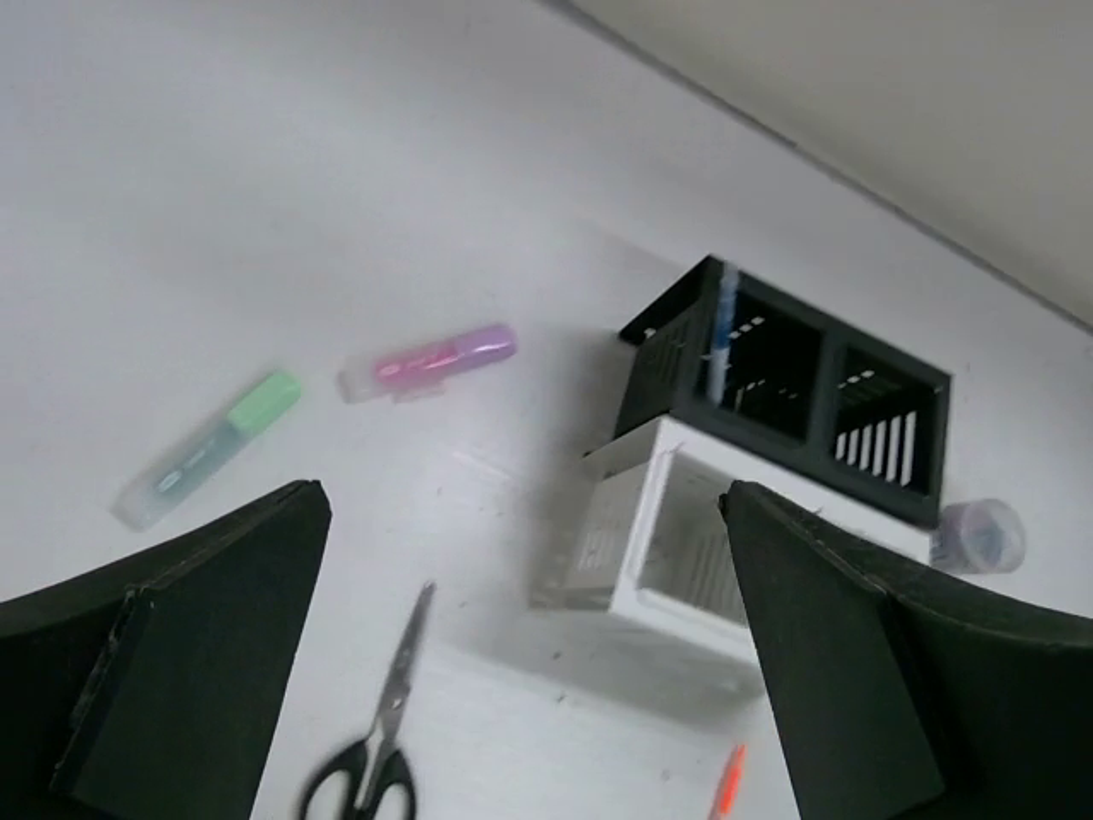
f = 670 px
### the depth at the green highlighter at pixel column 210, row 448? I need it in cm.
It's roughly 38.5 cm from the lens.

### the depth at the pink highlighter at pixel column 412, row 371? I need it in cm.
It's roughly 43.7 cm from the lens.

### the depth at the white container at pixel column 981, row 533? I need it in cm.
It's roughly 51.9 cm from the lens.

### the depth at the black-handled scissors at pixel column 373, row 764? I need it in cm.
It's roughly 38.1 cm from the lens.

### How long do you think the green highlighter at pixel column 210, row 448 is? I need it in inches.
4.9 in, roughly.

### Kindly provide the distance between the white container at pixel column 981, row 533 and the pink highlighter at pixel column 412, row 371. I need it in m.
Close to 0.452 m.

